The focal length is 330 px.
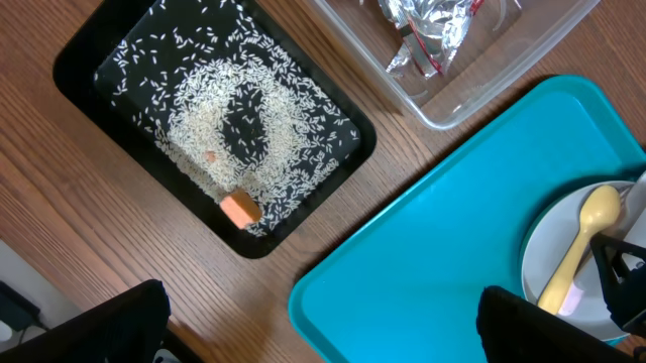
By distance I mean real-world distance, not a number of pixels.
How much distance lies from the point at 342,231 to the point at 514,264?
0.20 metres

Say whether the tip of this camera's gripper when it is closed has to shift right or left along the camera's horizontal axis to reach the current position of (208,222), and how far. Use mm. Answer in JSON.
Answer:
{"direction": "left", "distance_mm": 120}

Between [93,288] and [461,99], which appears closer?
[461,99]

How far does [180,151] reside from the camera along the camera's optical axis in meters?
0.35

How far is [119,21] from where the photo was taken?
0.31 m

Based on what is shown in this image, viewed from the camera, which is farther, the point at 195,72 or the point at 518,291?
the point at 518,291

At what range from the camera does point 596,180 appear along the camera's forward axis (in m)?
0.36

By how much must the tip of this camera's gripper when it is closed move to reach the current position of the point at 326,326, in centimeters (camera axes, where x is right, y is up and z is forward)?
(0.3, -13.7, 29.3)

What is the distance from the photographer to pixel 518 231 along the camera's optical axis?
37.1cm

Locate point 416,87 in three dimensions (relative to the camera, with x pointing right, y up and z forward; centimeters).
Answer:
(9.6, 10.0, 34.3)

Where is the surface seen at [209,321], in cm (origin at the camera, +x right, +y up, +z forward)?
(-13.6, -16.4, 38.5)

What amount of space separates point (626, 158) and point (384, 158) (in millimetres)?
265

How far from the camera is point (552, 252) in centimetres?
37.0

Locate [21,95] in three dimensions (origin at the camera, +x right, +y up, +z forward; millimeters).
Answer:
(-314, 90, 337)

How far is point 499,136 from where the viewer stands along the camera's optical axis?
0.35m

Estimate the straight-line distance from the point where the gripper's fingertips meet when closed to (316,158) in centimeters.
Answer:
26.5

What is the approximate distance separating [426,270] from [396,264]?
36mm

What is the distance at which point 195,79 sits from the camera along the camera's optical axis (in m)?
0.34

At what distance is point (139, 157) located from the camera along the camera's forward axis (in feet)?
1.07

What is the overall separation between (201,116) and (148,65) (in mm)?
73

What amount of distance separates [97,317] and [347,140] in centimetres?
30.0

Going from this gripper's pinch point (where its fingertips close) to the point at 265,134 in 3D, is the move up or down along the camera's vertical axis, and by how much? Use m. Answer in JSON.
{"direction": "up", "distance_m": 0.084}

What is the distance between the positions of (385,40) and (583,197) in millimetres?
276

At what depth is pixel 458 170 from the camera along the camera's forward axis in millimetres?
359

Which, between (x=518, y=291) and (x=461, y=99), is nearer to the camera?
(x=461, y=99)
